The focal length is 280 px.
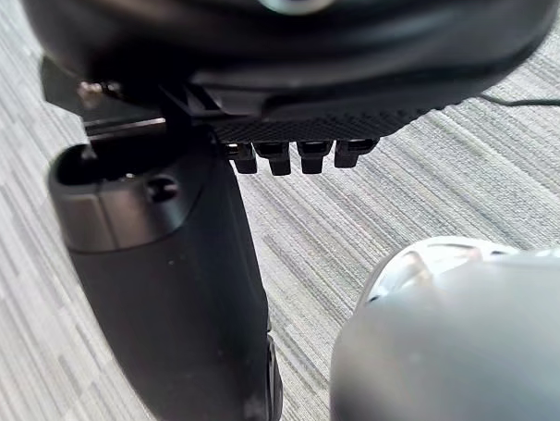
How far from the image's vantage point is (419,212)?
0.555m

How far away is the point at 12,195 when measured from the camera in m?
0.965

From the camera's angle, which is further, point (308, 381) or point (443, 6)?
point (308, 381)

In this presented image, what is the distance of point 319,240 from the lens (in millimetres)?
614

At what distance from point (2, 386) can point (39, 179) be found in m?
0.708

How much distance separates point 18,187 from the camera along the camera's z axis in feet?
3.151

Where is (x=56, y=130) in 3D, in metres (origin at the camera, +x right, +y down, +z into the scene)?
(-0.736, -0.265, 0.921)

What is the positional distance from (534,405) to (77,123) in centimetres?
114.7

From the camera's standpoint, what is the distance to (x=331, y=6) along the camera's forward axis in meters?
0.039

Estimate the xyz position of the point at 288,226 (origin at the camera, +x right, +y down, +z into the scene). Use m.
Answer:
(0.021, 0.036, 0.640)

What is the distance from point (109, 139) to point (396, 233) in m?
0.583

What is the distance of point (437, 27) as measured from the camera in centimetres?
4.7

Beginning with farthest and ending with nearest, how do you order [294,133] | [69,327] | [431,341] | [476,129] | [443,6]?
[69,327]
[476,129]
[431,341]
[294,133]
[443,6]

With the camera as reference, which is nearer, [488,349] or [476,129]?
[488,349]

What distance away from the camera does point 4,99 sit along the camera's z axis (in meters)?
1.041

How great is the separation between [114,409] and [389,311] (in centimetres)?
91.7

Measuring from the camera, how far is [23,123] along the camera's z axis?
985mm

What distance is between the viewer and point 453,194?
53.8cm

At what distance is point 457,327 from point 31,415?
1.267 meters

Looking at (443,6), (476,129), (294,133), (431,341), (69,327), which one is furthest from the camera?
(69,327)

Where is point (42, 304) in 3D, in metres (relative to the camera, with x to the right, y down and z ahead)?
(-0.744, 0.296, 0.865)

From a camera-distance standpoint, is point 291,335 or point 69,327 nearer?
point 291,335

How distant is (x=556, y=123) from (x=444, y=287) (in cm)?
56.7
